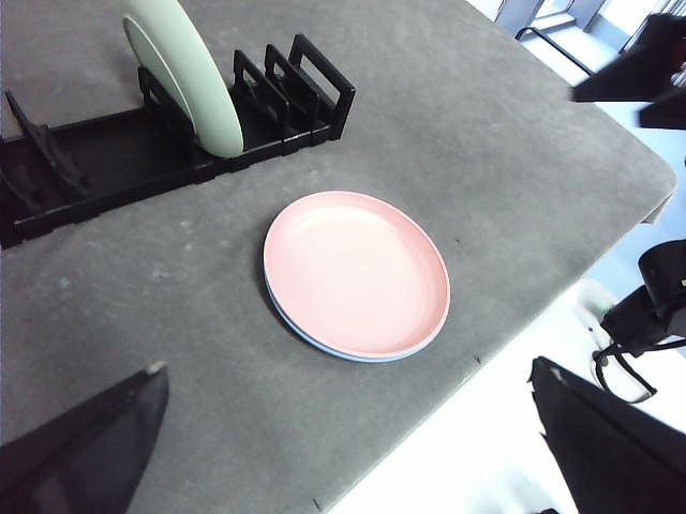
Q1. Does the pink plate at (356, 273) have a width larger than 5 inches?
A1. yes

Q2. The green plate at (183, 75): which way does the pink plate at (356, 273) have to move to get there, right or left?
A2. left

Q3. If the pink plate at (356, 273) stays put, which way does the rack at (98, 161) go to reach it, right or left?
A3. right

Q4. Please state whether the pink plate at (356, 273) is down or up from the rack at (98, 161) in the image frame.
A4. down

